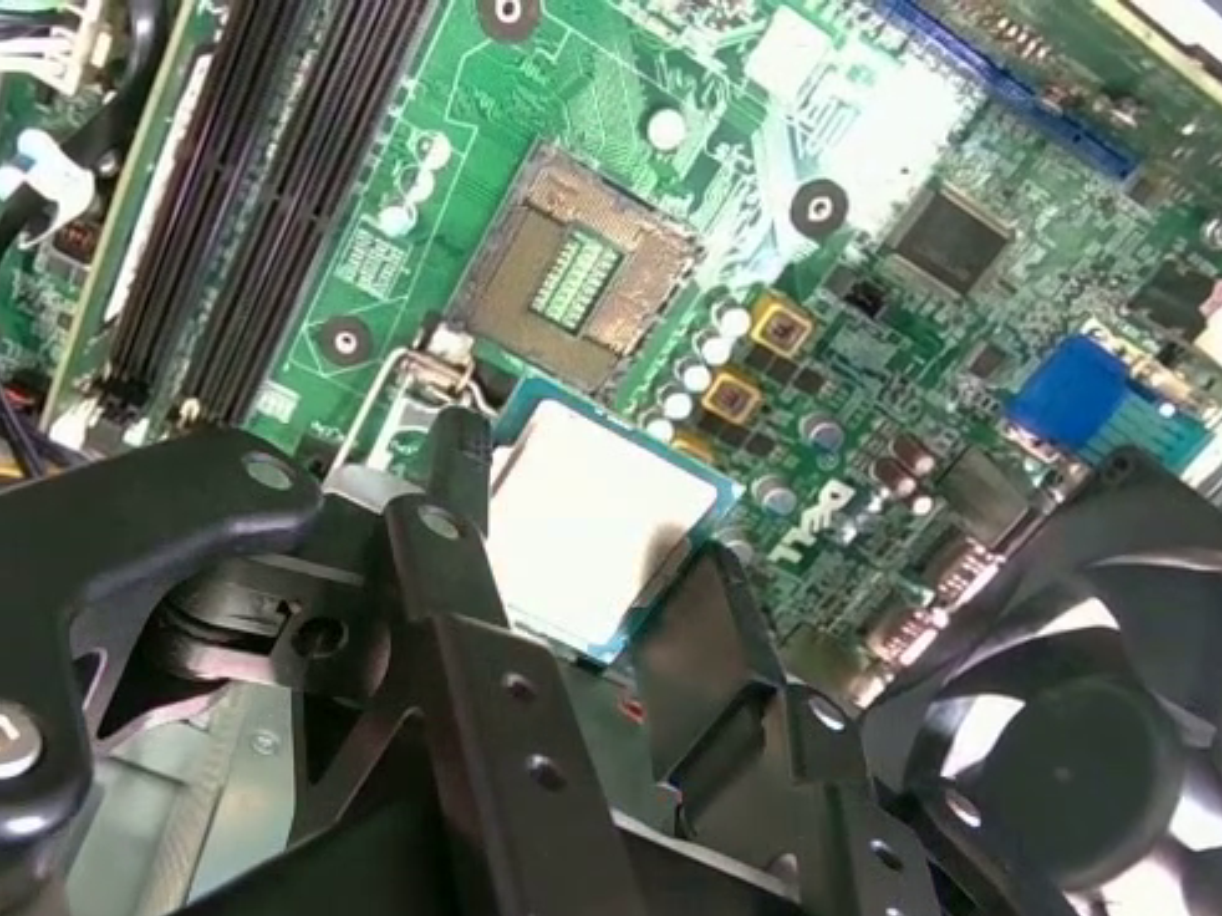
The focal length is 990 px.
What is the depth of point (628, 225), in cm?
20.7
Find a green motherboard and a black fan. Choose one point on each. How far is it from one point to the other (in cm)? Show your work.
Green motherboard: at (792, 230), depth ≈ 20.9 cm
Black fan: at (1141, 633), depth ≈ 17.1 cm
Offset across the image ≈ 9.8 cm
Depth offset = 20.9 - 17.1 = 3.8 cm
Total distance = √(offset across the image² + depth offset²) = √(9.8² + 3.8²) = 10.5 cm
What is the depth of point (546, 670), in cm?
9.3
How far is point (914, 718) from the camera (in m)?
0.207
